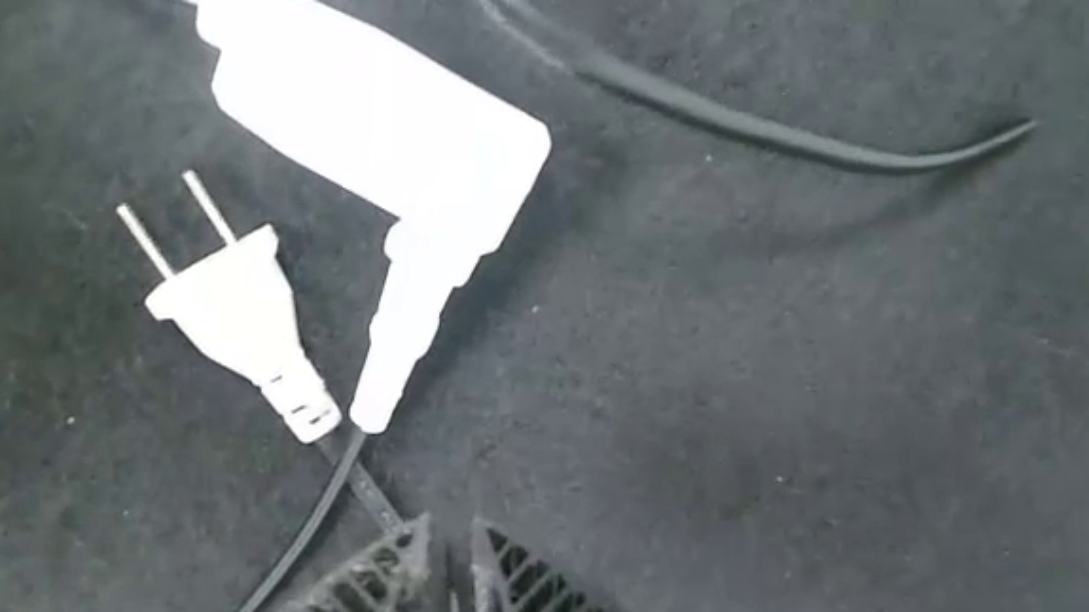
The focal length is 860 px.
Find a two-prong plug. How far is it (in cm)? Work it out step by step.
Position in the image: (233, 304)
Endpoints: (182, 331), (293, 291)
Size in the image = sqrt((293 - 182)**2 + (331 - 291)**2) = 118 px
Real size ~ 2.2 cm
Distance = focal length * real size / size in the image = 860 * 2.2 / 118 = 16.0 cm
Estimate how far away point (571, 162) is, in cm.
15.7
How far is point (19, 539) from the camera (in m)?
0.173
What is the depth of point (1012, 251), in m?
0.169
